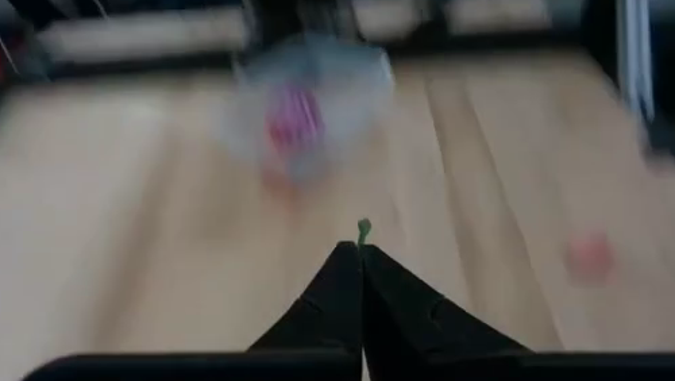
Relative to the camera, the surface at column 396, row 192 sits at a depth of 0.395 m.
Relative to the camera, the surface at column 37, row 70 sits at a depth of 0.590 m.
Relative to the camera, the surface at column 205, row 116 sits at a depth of 0.508 m.
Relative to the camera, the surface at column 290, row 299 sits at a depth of 0.322 m.
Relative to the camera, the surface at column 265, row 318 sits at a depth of 0.311 m.
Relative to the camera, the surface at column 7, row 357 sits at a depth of 0.300 m.
